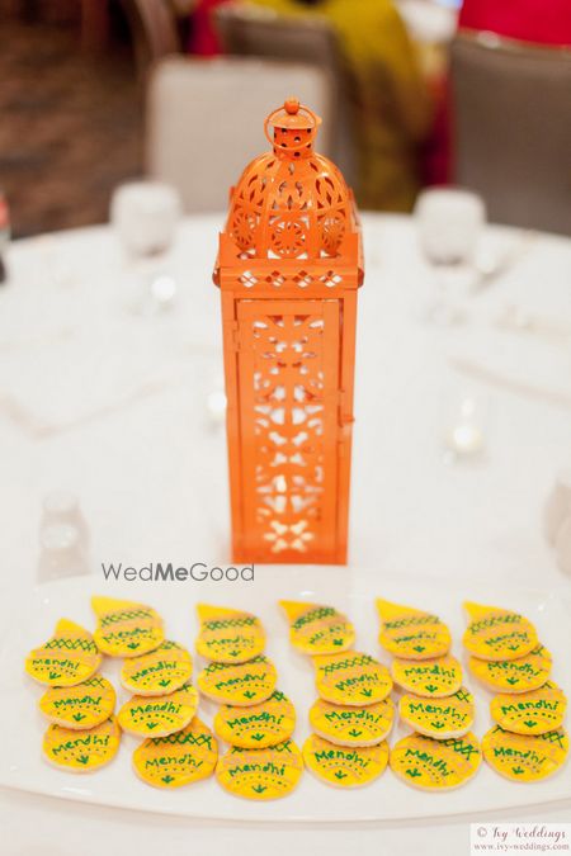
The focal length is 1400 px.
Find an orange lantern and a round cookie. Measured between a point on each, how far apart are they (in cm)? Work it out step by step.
Orange lantern: at (291, 346), depth ≈ 109.3 cm
Round cookie: at (435, 761), depth ≈ 99.5 cm
Gap in the image plane ≈ 31.9 cm
Depth gap = 109.3 - 99.5 = 9.8 cm
Distance = √(gap in the image plane² + depth gap²) = √(31.9² + 9.8²) = 33.4 cm
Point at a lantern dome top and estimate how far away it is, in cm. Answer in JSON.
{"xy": [291, 194], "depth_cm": 104.9}
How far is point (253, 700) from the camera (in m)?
1.030
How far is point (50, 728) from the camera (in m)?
1.013
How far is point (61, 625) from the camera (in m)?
1.085
